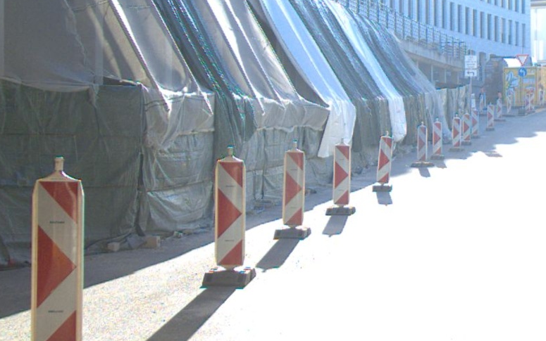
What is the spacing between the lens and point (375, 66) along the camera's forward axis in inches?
1567

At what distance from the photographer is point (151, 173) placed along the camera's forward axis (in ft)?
50.5

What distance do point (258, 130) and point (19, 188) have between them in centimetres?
797

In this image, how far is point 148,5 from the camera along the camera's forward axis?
17.4 m

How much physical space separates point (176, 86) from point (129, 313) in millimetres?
7285

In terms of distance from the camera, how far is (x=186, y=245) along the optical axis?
50.5ft

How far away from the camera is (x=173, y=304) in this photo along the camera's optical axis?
10356mm

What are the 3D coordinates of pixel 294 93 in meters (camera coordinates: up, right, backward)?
(1.57, 0.47, -24.67)

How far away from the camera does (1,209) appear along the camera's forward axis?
13.2m

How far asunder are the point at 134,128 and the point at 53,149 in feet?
4.02

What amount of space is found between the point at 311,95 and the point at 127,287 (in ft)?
55.2

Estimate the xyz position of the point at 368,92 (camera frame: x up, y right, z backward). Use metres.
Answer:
(2.23, 2.86, -34.10)

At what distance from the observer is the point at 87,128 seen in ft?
47.1

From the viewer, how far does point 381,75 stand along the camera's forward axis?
39.7m

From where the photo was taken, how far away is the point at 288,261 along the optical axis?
13.4m

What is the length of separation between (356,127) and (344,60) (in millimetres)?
3726

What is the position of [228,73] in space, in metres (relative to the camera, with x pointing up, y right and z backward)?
(1.64, -0.78, -20.37)
